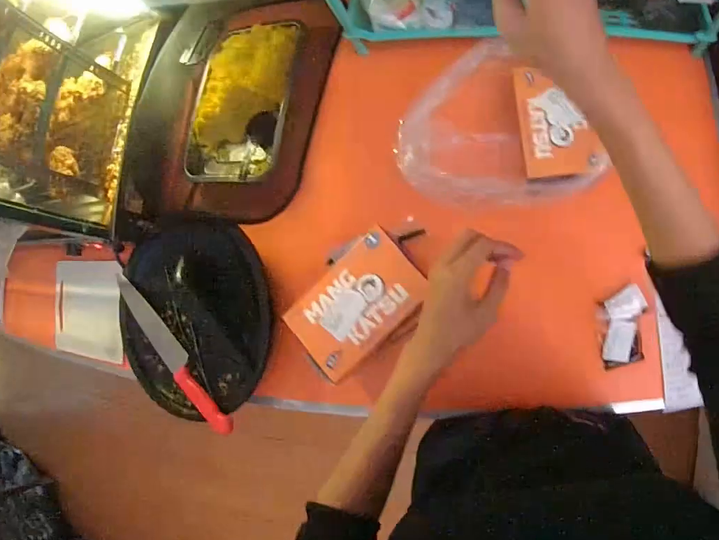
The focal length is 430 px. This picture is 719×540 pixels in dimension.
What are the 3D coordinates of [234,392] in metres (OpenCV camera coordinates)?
(-0.208, 0.190, 0.648)

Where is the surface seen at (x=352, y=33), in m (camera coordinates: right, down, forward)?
(-0.031, -0.370, 0.612)

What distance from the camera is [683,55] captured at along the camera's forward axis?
0.496m

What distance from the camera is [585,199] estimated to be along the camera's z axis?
534 mm

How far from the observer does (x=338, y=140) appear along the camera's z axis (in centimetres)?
69.3

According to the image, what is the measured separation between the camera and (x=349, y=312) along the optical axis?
525mm

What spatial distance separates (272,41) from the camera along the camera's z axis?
0.683 metres

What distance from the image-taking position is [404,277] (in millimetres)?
505

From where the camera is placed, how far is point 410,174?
0.592 meters

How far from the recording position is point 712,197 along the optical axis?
19.47 inches

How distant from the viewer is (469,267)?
399 millimetres
